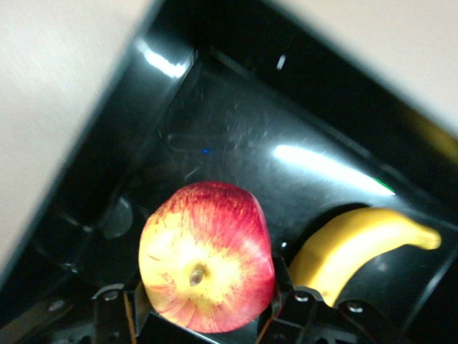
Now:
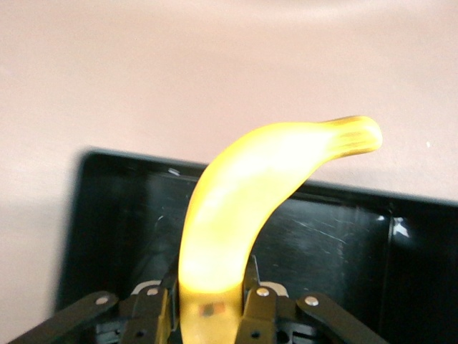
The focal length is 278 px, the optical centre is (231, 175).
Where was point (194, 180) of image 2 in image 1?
[272, 85]
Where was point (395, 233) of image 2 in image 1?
out of view
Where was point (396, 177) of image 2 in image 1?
out of view
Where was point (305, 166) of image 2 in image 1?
moved
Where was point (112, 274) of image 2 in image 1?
[134, 165]
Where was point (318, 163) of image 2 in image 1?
moved
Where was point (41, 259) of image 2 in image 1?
[47, 117]
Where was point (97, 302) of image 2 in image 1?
on the gripper
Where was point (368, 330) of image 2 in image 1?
on the gripper
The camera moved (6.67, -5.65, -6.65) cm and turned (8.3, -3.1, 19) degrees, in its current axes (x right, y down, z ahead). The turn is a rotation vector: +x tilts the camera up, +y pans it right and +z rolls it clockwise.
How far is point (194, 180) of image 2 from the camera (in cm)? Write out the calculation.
Match in image 1: (272, 85)
Lens distortion: small
With the camera's turn undone = (272, 85) rotated by (-8.3, 3.1, -19) degrees = (261, 116)
Shift in x = 261 - 194 = 67 px
Pixels from centre = 261 - 231 = 30 px
Depth = (focal length * move right - pixels from centre * move ahead) / shift = (278 * 6.67 - 30 * (-6.65)) / 67 = (1854.26 - (-199.5)) / 67 = 2053.76 / 67 = 30.7 cm
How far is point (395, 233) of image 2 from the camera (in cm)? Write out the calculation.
Match in image 1: out of view, so can't triangulate
Estimated depth ~ 30.9 cm
